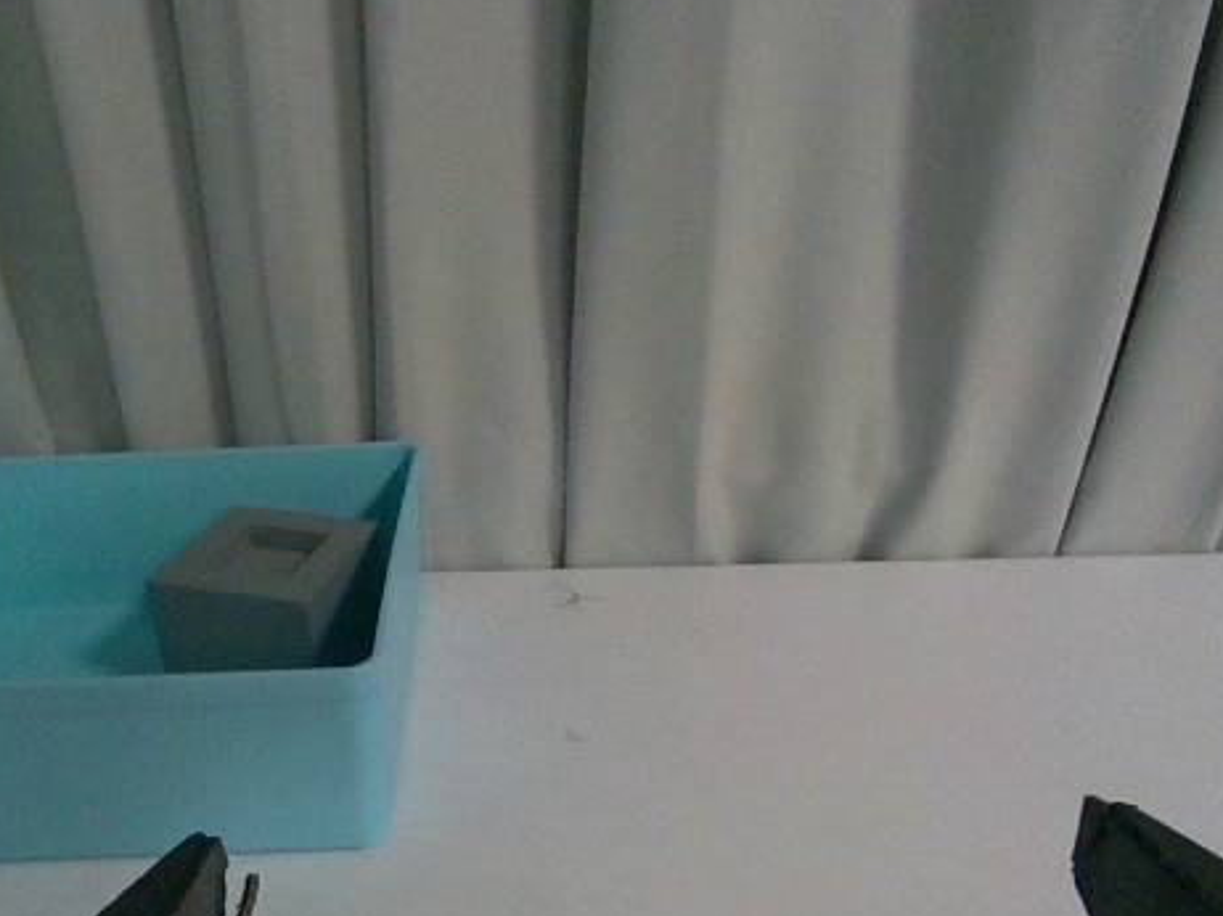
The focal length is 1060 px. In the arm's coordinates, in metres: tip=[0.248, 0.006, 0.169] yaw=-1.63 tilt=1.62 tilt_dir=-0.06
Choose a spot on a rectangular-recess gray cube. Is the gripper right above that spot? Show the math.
Rectangular-recess gray cube: pixel (250, 594)
Spot straight below the gripper: below the image
Gap right in the image ≈ -0.143 m
Gap up in the image ≈ 0.366 m
Image right, in the arm's axes = (cos(yaw), sin(yaw)) = (cos(-1.63), sin(-1.63)) = (-0.059, -0.998)
Image up, in the arm's axes = (-sin(yaw), cos(yaw)) = (0.998, -0.059)
Move = gap right × image right + gap up × image up = -0.143 × (-0.059, -0.998) + 0.366 × (0.998, -0.059) = (0.374, 0.121) m
Goal = tip + move = (0.248, 0.006) + (0.374, 0.121) = (0.622, 0.127) m
Distance to move = √(0.374² + 0.121²) = 0.393 m
Lined up (within 0.02 m)? 0.393 ≥ 0.02, so no
